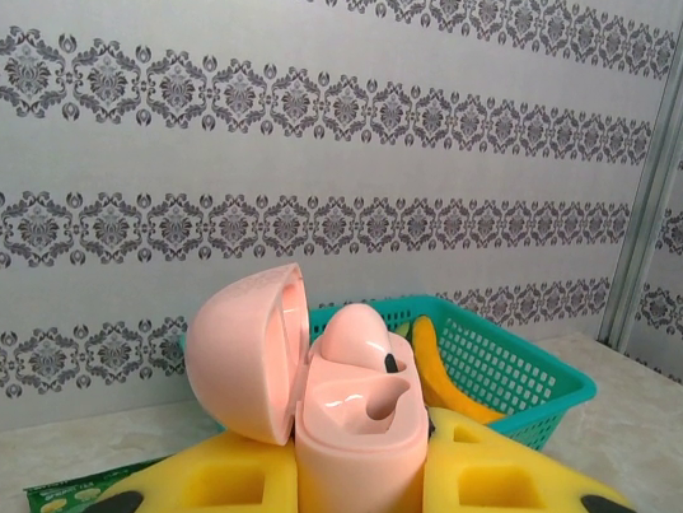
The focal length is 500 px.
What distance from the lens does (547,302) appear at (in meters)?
0.815

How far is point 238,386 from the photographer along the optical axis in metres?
0.069

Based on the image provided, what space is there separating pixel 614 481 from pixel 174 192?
540mm

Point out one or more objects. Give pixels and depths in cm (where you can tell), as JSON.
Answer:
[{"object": "open case", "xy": [355, 437]}, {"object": "seated earbud", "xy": [355, 331], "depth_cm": 9.5}]

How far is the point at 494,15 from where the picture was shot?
609mm

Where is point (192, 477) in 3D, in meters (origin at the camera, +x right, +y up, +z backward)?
(-0.020, -0.030, -0.067)

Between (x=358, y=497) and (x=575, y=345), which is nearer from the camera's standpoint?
(x=358, y=497)

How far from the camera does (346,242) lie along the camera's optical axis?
61.1cm

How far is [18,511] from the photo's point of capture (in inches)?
16.01

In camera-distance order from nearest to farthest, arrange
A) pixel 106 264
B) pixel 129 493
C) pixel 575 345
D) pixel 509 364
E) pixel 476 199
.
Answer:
pixel 129 493
pixel 106 264
pixel 509 364
pixel 476 199
pixel 575 345

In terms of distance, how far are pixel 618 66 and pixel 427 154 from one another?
358mm

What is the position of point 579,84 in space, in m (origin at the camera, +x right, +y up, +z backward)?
(0.342, 0.247, -0.705)

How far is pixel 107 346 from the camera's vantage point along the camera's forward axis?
0.519 metres

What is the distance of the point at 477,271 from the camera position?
0.724m

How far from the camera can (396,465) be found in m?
0.068

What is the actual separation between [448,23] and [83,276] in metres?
0.487

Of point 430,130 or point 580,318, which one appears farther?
point 580,318

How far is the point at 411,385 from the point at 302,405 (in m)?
0.019
